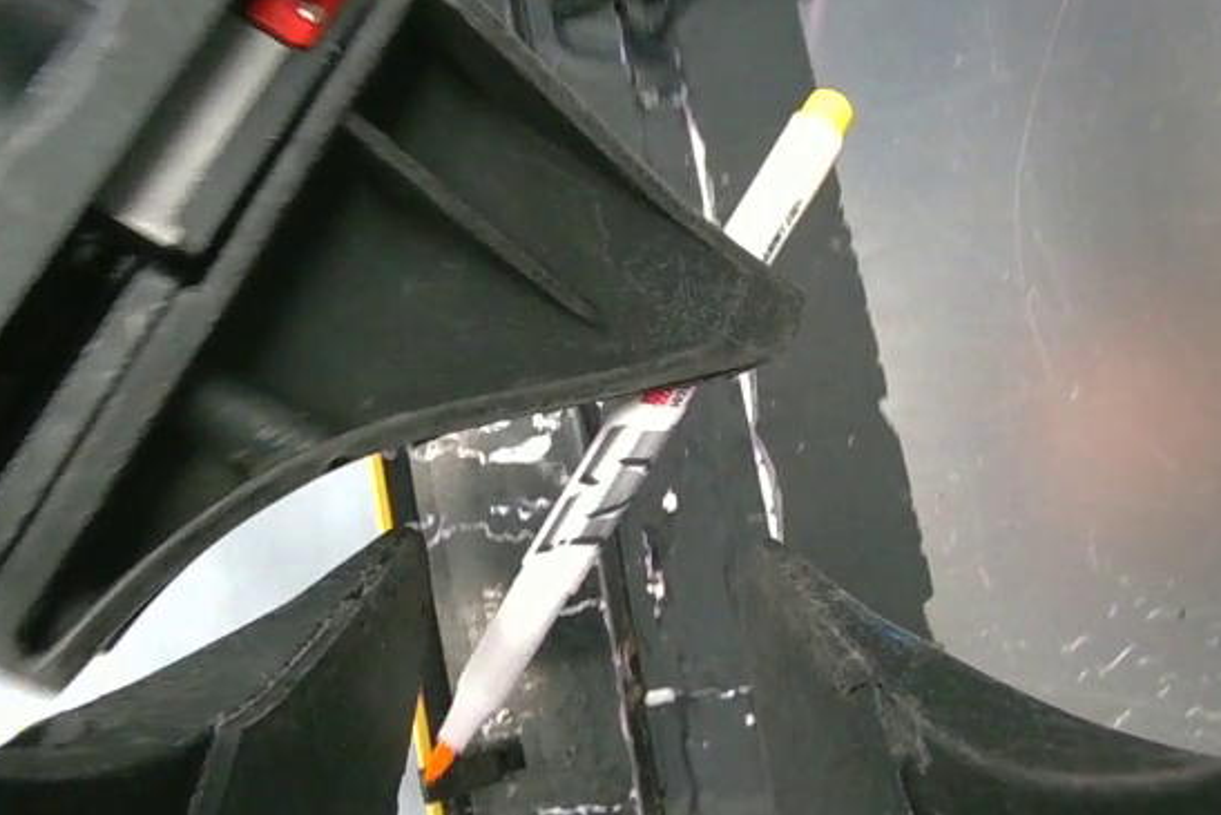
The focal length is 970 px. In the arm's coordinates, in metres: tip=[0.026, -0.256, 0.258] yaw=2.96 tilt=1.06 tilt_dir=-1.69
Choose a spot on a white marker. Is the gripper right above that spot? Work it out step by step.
White marker: at (617, 461)
Where the gripper would land: (583, 547)
Gap right in the picture ≈ 0.005 m
Gap up in the picture ≈ 0.014 m
Picture right, in the arm's axes = (cos(yaw), sin(yaw)) = (cos(2.96), sin(2.96)) = (-0.984, 0.181)
Picture up, in the arm's axes = (-sin(yaw), cos(yaw)) = (-0.181, -0.984)
Move = gap right · picture right + gap up · picture up = 0.005 · (-0.984, 0.181) + 0.014 · (-0.181, -0.984) = (-0.007, -0.013) m
Target = tip + move = (0.026, -0.256) + (-0.007, -0.013) = (0.019, -0.269) m
Distance to move = √((-0.007)² + (-0.013)²) = 0.015 m
Lined up (within 0.02 m)? 0.015 < 0.02, so yes
